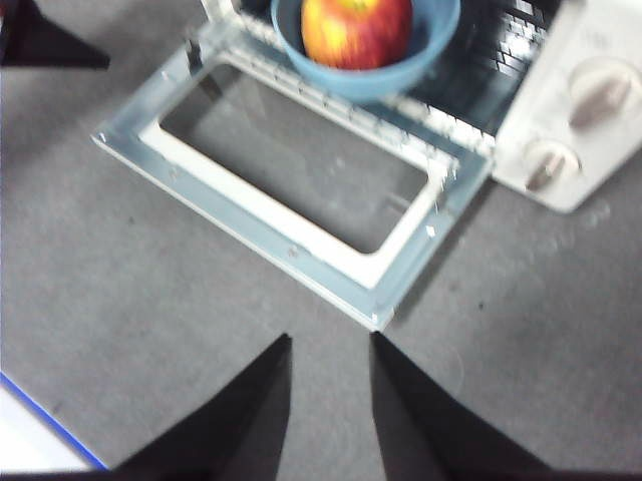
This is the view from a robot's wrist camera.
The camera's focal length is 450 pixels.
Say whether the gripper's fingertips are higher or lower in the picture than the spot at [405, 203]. Lower.
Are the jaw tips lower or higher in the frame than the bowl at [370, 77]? Lower.
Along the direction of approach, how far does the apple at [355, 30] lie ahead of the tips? 22.4 centimetres.
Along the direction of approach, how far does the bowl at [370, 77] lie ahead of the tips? 21.6 centimetres.
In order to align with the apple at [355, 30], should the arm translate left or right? Right.
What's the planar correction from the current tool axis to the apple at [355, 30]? Right by 1.7 centimetres, up by 9.2 centimetres.
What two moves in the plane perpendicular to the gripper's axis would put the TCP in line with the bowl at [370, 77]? Right by 2.7 centimetres, up by 6.3 centimetres.
